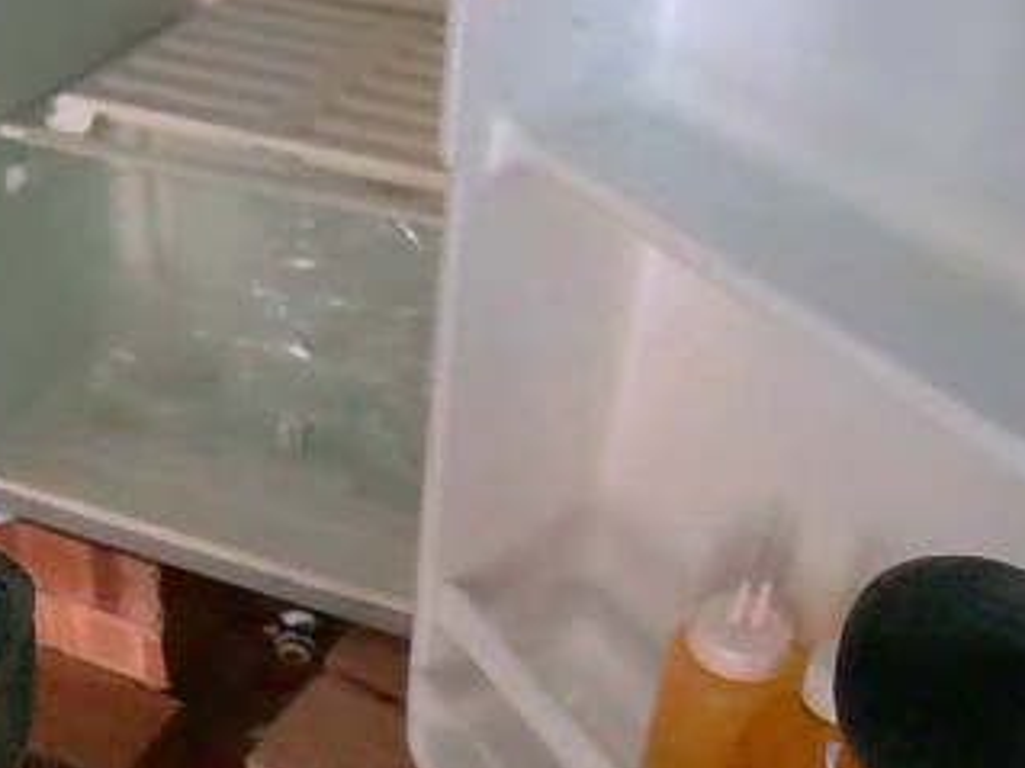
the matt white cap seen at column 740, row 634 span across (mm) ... 38
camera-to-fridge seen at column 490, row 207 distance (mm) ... 481
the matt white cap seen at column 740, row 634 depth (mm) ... 503
